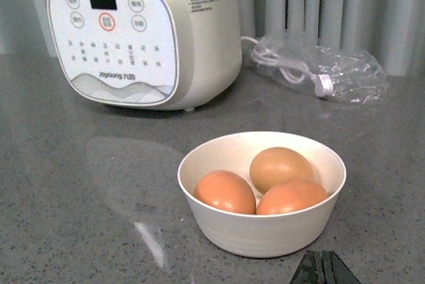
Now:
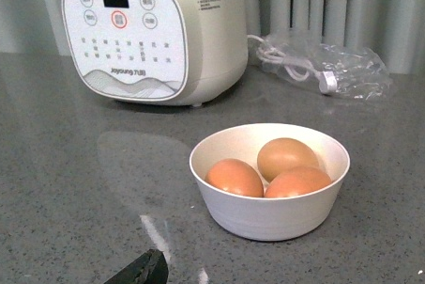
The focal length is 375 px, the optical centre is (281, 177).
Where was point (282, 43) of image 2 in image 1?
[277, 45]
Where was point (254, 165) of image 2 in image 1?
[246, 177]
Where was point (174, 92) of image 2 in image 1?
[164, 97]
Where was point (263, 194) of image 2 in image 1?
[255, 208]
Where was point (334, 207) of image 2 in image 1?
[330, 219]
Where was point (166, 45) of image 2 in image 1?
[156, 48]
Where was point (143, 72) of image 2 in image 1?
[132, 76]
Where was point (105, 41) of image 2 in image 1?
[93, 44]
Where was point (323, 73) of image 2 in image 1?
[319, 76]
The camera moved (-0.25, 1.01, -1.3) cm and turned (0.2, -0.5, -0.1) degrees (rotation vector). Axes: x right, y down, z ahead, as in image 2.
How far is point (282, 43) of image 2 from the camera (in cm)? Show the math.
In image 1: (277, 45)
Lens distortion: small
Corrected for the turn = (277, 45) rotated by (-0.2, 0.5, 0.1) degrees = (281, 46)
Shift in y = 46 - 43 = 3 px, too small to triangulate
Depth ≈ 63.9 cm
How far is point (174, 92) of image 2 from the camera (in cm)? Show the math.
In image 1: (164, 97)
Lens distortion: small
Corrected for the turn = (164, 97) rotated by (-0.2, 0.5, 0.1) degrees = (168, 98)
Shift in x = 168 - 174 = -6 px, too small to triangulate
Depth ≈ 44.5 cm
